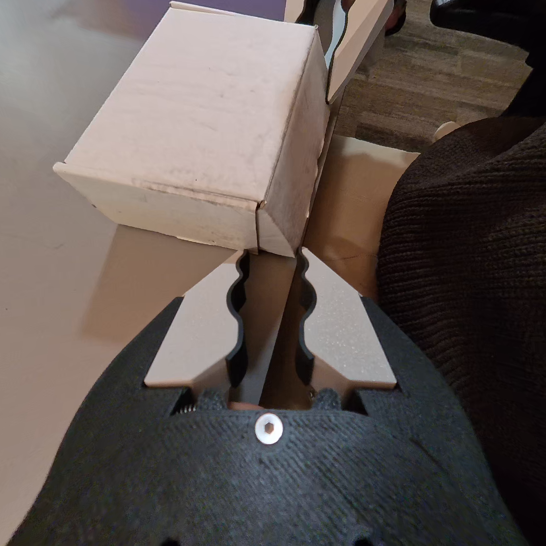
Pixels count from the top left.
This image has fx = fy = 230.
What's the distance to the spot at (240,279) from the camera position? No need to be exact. About 10 cm from the camera.
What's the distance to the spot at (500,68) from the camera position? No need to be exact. About 139 cm from the camera.
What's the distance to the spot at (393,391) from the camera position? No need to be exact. About 6 cm from the camera.
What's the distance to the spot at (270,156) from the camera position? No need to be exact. About 12 cm from the camera.
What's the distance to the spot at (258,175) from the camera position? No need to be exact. About 11 cm from the camera.
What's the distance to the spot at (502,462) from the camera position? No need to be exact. About 13 cm from the camera.
